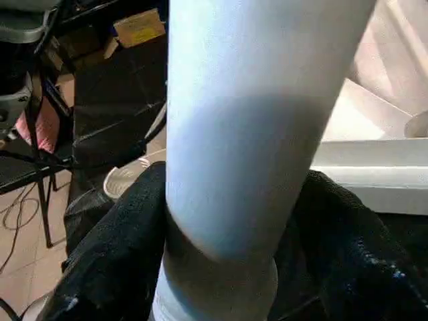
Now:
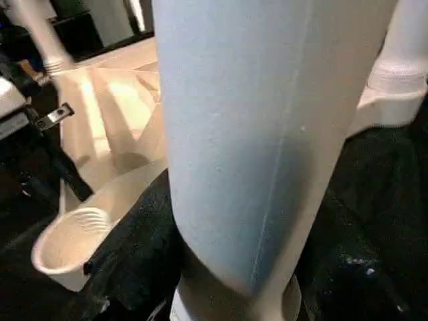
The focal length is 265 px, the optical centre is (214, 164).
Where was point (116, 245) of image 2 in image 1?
on the gripper
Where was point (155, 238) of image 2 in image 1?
on the gripper
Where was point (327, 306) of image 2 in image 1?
on the gripper
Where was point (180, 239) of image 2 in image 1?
on the gripper
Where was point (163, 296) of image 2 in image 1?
on the gripper
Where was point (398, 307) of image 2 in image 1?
on the gripper
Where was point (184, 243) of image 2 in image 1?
on the gripper
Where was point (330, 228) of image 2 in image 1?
on the gripper
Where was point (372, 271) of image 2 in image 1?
on the gripper
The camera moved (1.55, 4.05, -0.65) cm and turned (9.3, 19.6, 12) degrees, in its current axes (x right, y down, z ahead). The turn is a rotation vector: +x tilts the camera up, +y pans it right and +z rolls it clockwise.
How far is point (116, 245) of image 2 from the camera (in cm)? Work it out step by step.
Match in image 1: it moves with the camera, so can't triangulate
Estimated depth ≈ 6.6 cm
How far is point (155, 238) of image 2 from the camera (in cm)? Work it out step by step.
Match in image 1: it moves with the camera, so can't triangulate
Estimated depth ≈ 7.1 cm
